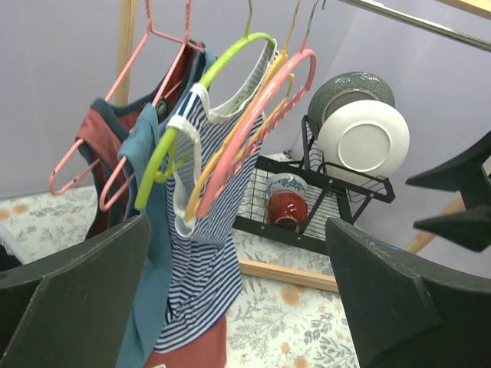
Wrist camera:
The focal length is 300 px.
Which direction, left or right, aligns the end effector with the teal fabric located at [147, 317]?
left
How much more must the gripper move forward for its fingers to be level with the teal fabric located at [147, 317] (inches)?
2.7 inches
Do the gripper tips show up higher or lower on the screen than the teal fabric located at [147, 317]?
higher
